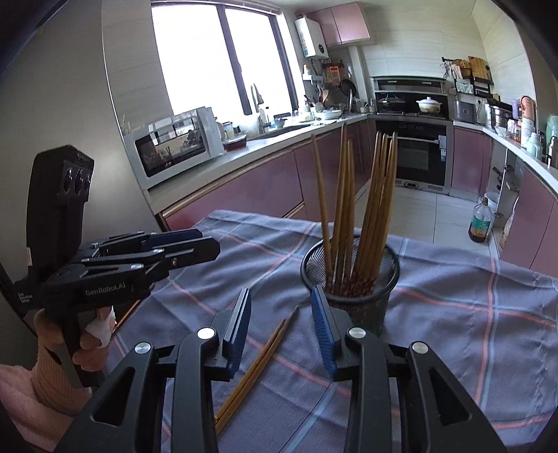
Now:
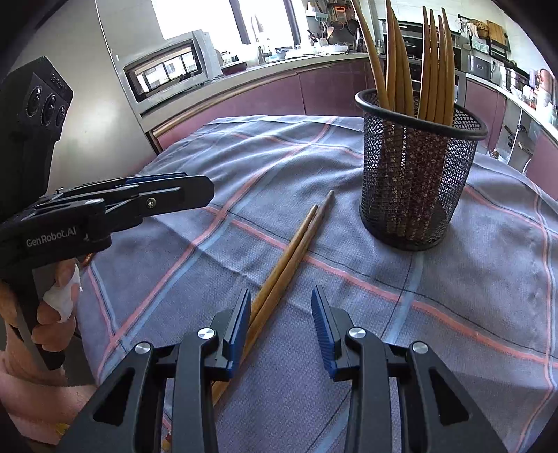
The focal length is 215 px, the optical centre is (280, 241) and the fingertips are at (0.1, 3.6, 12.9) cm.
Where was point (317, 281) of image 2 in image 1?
[279, 371]
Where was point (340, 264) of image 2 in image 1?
[294, 361]
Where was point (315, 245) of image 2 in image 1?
[280, 347]
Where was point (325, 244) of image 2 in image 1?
[287, 347]
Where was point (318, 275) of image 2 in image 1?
[280, 368]
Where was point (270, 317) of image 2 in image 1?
[250, 391]
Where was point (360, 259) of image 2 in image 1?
[307, 359]
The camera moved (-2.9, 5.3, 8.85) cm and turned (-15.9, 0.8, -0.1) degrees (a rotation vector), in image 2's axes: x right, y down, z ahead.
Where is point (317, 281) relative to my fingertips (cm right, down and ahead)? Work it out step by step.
In image 1: (279, 371)
Lens distortion: large, but it mostly cancels out here
With the camera's turn undone = (279, 371) rotated by (15.9, -0.8, 0.1) degrees = (276, 300)
Disparity in x = 276 - 317 = -41 px
Pixels from centre = 276 - 280 = -4 px
Depth = (focal length * move right - pixels from centre * move ahead) / disparity = (215 * (-2.9) - (-4) * 8.85) / (-41) = (-623.5 - (-35.4)) / (-41) = -588.1 / (-41) = 14.3 cm
Right of the camera ≈ 2.6 cm
Down from the camera ≈ 2.8 cm
From the fingertips = (right, down, depth) - fingertips = (2.6, 2.8, 14.3) - (0.1, 3.6, 12.9) = (2.5, -0.8, 1.4) cm
Is that point where the fingertips would close? no
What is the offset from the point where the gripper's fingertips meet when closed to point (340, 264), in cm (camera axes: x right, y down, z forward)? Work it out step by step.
In image 1: (294, 361)
Lens distortion: large, but it mostly cancels out here
With the camera's turn undone = (294, 361) rotated by (15.9, -0.8, 0.1) degrees = (290, 292)
Disparity in x = 290 - 340 = -50 px
Pixels from centre = 290 - 280 = 10 px
Depth = (focal length * move right - pixels from centre * move ahead) / disparity = (215 * (-2.9) - 10 * 8.85) / (-50) = (-623.5 - 88.5) / (-50) = -712 / (-50) = 14.2 cm
Right of the camera ≈ 4.1 cm
Down from the camera ≈ 1.6 cm
From the fingertips = (right, down, depth) - fingertips = (4.1, 1.6, 14.2) - (0.1, 3.6, 12.9) = (4.0, -2.0, 1.3) cm
Is that point where the fingertips would close? no
